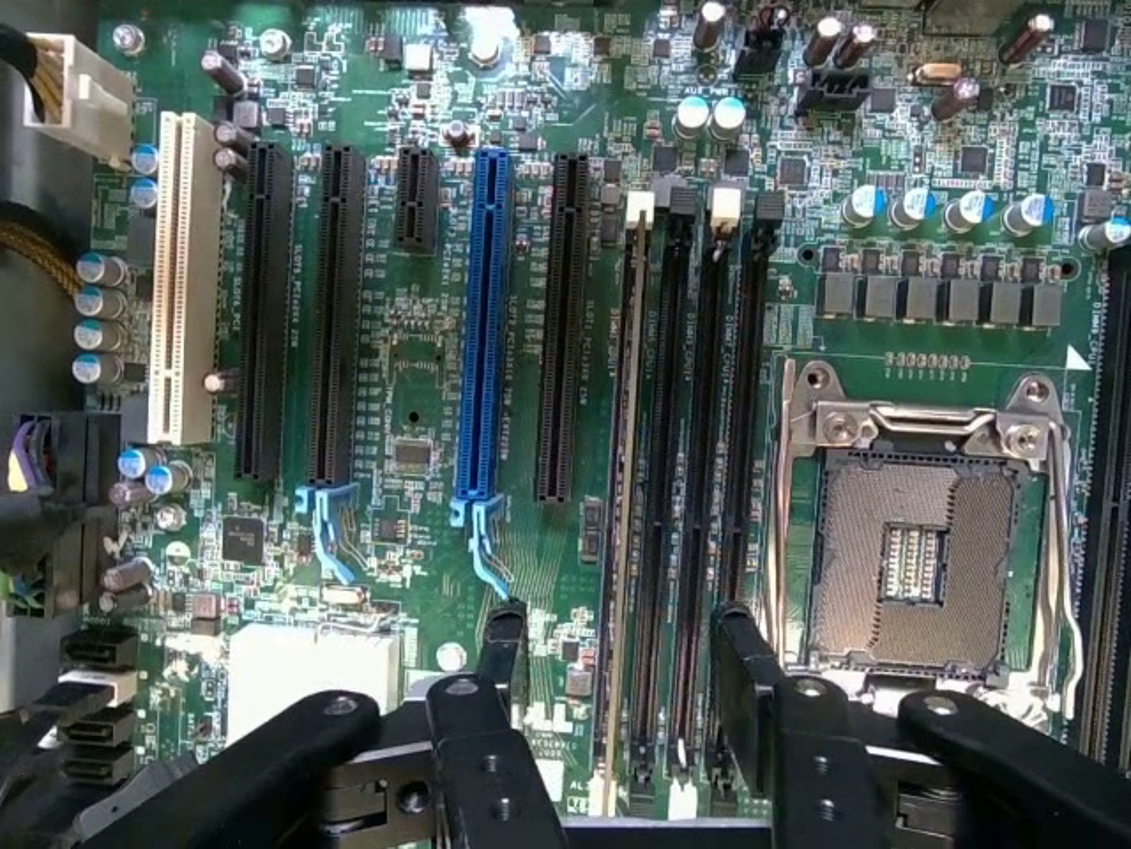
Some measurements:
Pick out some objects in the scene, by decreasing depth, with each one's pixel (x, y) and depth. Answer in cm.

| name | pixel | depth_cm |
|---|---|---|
| green motherboard | [621, 322] | 18.4 |
| black cable connector | [66, 703] | 18.1 |
| white cable connector | [98, 98] | 17.6 |

